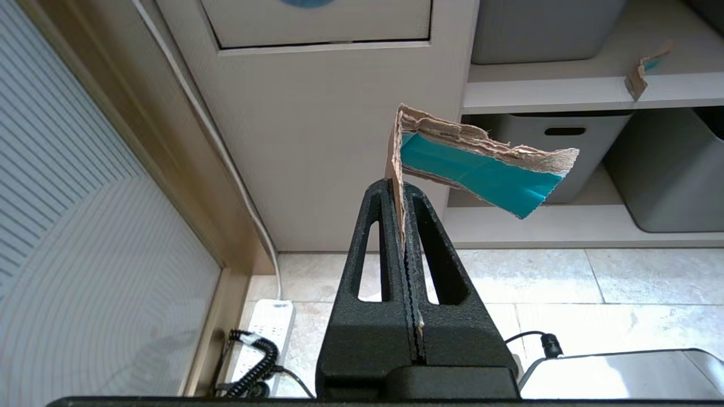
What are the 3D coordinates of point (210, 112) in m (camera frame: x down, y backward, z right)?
(-0.153, -0.615, -0.247)

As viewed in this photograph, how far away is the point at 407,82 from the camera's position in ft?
1.82

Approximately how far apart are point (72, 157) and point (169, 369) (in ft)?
1.34

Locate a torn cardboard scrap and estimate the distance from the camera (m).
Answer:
(486, 172), 0.116 m

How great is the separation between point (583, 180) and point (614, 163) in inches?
7.23

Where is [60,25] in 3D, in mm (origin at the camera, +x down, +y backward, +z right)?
(-201, -418, -334)

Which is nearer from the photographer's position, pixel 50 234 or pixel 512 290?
pixel 50 234

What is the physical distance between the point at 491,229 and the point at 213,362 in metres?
0.71

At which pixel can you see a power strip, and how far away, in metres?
[273,317], 0.848 metres

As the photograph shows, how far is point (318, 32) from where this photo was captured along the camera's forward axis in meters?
0.51

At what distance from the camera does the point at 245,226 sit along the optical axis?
81.8 cm

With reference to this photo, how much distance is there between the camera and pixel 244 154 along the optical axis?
0.69m

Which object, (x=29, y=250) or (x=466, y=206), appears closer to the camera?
(x=29, y=250)

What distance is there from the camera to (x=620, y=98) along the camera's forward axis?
0.60 m

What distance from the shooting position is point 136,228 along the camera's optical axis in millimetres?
567

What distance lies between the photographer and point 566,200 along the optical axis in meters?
0.94

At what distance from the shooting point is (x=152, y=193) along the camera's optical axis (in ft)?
1.96

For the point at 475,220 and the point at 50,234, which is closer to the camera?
the point at 50,234

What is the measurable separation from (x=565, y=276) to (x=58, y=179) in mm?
973
